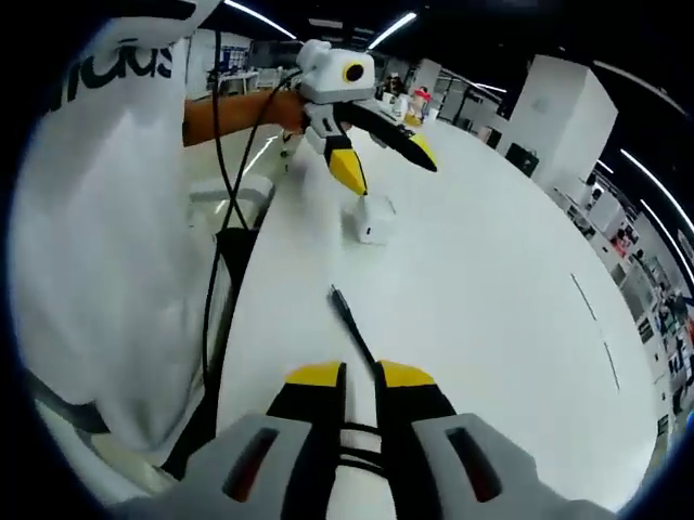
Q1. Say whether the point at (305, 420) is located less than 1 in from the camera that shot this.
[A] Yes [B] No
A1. [B]

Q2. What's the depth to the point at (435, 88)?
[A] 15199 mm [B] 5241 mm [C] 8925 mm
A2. [B]

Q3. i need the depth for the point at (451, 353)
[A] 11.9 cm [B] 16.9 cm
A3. [B]

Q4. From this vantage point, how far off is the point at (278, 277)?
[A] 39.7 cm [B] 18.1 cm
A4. [B]

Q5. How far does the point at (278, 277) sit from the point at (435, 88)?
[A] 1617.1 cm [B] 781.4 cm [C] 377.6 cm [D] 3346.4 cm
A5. [B]

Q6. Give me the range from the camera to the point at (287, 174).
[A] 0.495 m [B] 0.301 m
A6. [B]

